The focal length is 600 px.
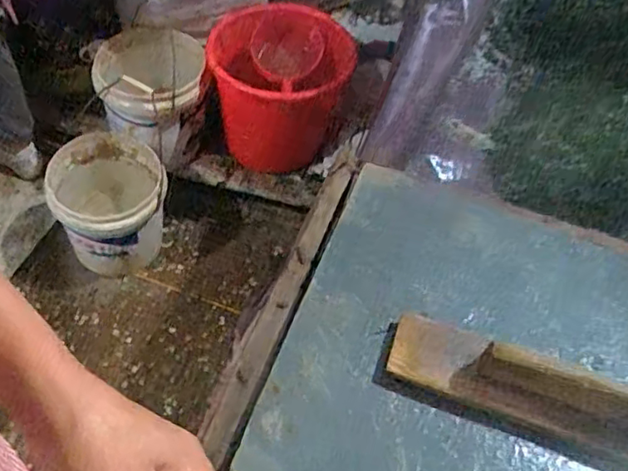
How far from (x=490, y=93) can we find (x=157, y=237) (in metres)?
0.88

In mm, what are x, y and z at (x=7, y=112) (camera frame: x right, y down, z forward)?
(-837, -337, 1562)

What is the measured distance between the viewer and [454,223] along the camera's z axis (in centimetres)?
48.9

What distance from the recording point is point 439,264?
0.47 meters

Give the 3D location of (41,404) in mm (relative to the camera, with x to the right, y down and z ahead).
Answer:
(-139, 86, 292)

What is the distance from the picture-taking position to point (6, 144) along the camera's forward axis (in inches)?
62.77

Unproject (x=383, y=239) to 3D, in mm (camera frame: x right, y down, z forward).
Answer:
(51, 3, 478)

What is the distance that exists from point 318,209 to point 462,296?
0.439 feet

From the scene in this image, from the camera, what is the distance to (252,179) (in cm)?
162.6

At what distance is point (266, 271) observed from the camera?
1556 mm

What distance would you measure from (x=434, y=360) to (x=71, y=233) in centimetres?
117.9

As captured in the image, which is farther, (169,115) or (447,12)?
(169,115)

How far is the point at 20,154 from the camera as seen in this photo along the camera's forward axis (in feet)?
5.30

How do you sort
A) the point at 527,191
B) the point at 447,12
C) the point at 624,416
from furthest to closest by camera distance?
1. the point at 447,12
2. the point at 527,191
3. the point at 624,416

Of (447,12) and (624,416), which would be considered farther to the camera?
(447,12)

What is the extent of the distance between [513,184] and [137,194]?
1.10m

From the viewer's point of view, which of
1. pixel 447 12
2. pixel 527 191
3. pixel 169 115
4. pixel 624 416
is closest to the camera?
pixel 624 416

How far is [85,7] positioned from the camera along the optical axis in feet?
4.99

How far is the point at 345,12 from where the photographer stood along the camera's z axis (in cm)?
180.7

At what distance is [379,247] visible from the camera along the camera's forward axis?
0.47 meters

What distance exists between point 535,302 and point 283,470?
22.1cm

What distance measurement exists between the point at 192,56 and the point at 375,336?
48.44 inches

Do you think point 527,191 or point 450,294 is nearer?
point 450,294
